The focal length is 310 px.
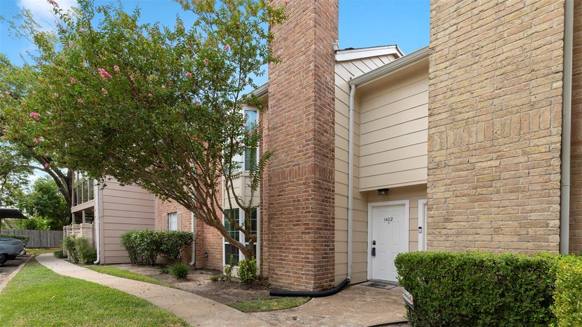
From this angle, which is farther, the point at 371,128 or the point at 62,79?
the point at 371,128

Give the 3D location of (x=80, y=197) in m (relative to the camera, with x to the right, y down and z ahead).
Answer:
(-10.91, 1.77, 16.22)

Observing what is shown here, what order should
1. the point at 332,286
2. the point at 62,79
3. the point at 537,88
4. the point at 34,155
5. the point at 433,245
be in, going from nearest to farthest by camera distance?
the point at 537,88 → the point at 433,245 → the point at 62,79 → the point at 332,286 → the point at 34,155

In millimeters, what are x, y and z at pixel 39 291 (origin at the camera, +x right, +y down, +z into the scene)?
(-5122, 2607, 6371)

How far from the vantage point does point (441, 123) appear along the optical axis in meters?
4.53

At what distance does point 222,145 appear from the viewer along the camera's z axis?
641 cm

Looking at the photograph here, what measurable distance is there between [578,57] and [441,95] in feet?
4.92

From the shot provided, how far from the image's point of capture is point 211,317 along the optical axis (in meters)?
4.79

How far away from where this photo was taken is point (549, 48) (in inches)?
143

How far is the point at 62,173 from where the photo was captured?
64.5 feet

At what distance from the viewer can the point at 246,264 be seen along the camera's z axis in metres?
7.42

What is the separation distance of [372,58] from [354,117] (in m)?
1.87

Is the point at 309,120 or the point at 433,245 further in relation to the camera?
the point at 309,120

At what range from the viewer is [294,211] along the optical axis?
6777 mm

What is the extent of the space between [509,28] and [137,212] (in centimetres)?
1360

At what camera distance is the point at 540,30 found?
3730 mm

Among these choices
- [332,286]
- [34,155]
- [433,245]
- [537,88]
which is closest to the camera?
[537,88]

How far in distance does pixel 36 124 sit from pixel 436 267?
658 centimetres

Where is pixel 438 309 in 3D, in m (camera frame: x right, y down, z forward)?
(1.80, 1.78, 3.81)

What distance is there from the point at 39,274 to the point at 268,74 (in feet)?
28.4

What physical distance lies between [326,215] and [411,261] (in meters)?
2.78

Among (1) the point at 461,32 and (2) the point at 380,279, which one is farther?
(2) the point at 380,279

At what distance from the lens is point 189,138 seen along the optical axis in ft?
19.4
